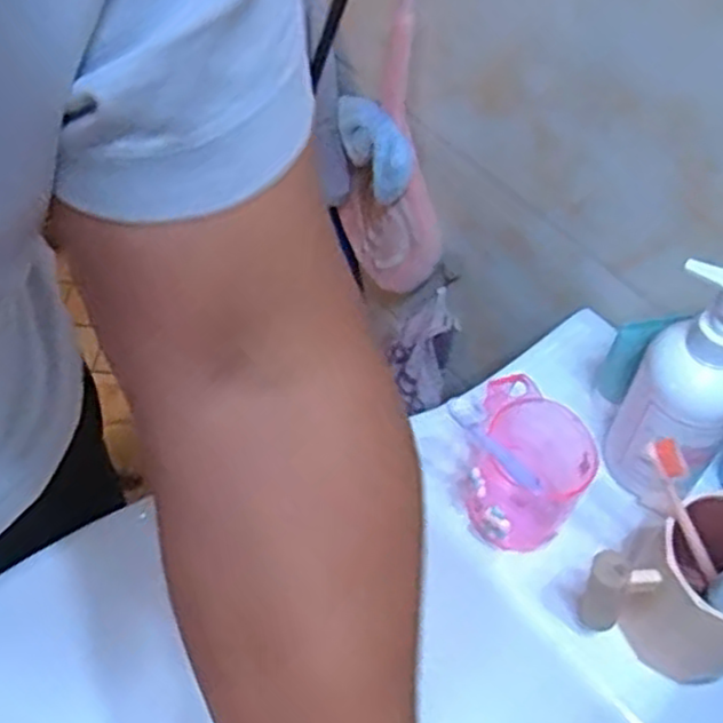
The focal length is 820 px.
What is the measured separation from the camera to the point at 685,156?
0.55 m

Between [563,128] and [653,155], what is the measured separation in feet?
0.29

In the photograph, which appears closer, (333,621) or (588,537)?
(333,621)

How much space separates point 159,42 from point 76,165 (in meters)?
0.04

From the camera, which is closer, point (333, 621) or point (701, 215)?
point (333, 621)

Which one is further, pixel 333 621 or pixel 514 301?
pixel 514 301

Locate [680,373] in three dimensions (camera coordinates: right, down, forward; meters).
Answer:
(0.199, 0.006, 0.513)

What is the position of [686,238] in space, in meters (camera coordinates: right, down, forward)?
(0.231, -0.088, 0.573)

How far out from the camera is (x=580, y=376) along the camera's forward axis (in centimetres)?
66.3

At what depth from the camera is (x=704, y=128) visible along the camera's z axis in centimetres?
52.9

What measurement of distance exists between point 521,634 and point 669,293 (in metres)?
0.27

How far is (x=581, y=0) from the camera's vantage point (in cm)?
54.3

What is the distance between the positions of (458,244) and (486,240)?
0.152 feet

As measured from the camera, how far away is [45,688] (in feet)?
1.87

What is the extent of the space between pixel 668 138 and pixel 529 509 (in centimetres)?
27.4

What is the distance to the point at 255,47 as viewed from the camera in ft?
0.71

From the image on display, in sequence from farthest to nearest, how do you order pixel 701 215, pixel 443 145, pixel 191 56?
pixel 443 145 → pixel 701 215 → pixel 191 56

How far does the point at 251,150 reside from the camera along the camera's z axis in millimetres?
228

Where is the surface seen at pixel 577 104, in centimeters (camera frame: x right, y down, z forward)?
(16.4, -19.6, 60.2)

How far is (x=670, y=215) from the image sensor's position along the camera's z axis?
0.57 m

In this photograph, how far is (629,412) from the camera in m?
0.58

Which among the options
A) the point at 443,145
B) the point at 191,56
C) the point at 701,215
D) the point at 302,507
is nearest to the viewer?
the point at 191,56

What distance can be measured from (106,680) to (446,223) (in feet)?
1.62
